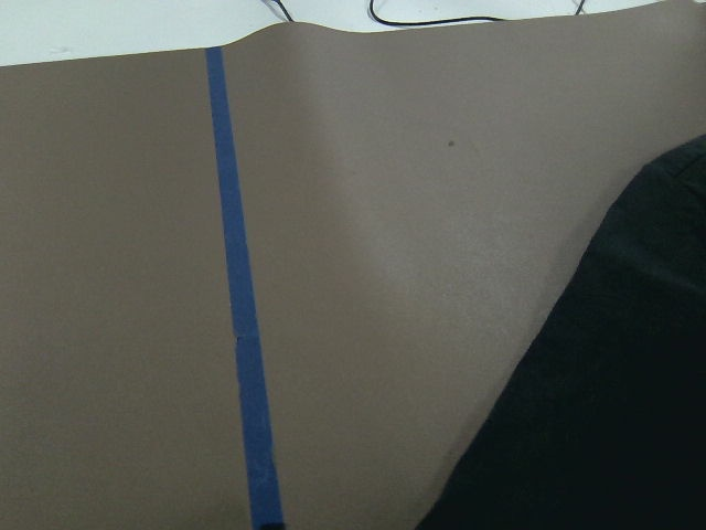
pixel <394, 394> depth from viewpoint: 19.5 centimeters
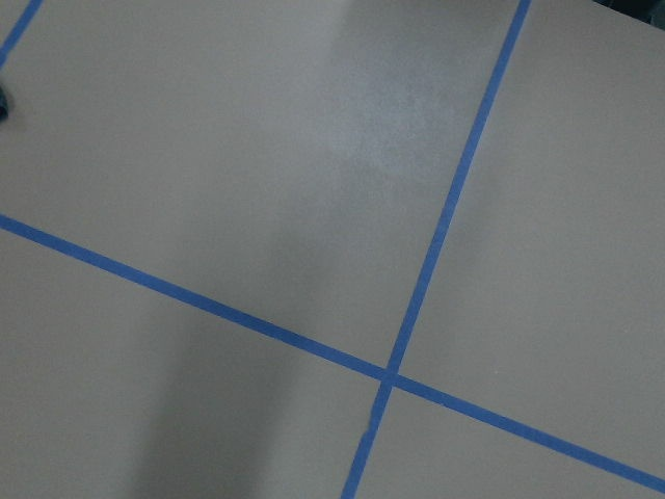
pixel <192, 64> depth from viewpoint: 41.4 centimeters
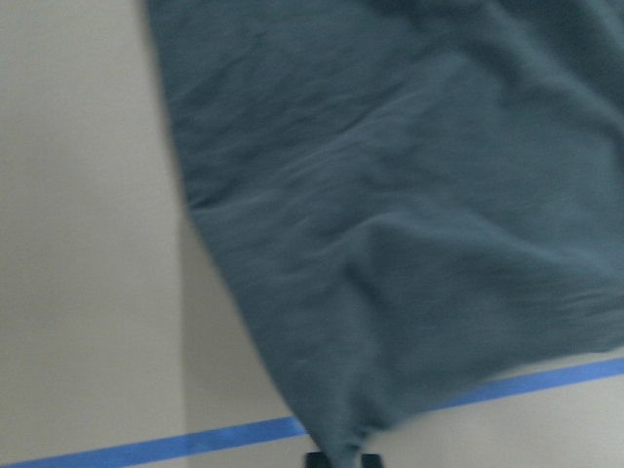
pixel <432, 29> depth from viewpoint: 26.0 centimeters
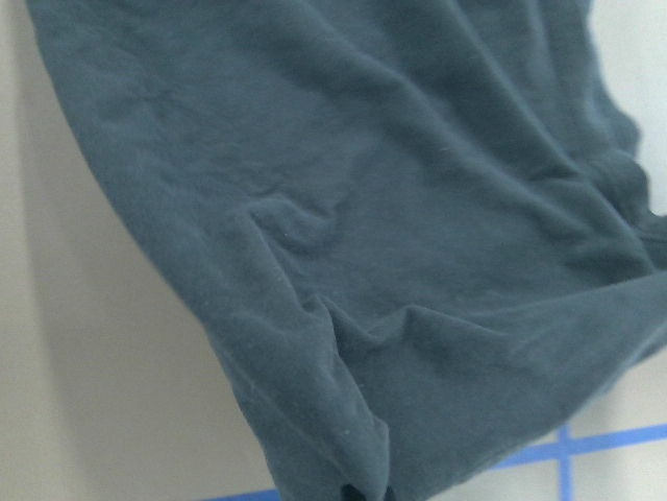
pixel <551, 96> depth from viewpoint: 30.1 centimeters
